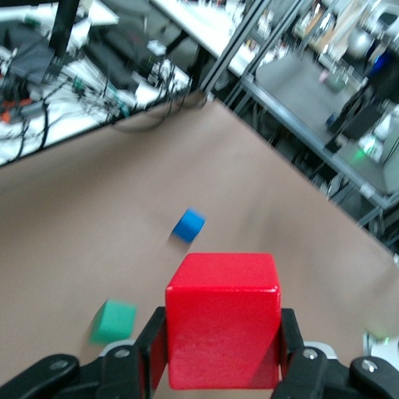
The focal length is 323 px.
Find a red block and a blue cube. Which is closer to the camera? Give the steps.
Red block: pixel (223, 319), depth ≈ 14.1 cm
Blue cube: pixel (189, 225), depth ≈ 72.8 cm
Depths: 14.1 < 72.8
Closer: red block
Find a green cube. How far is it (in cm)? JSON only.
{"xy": [114, 321], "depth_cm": 49.6}
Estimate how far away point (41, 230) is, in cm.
56.2
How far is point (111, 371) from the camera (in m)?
0.104
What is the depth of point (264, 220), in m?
1.014
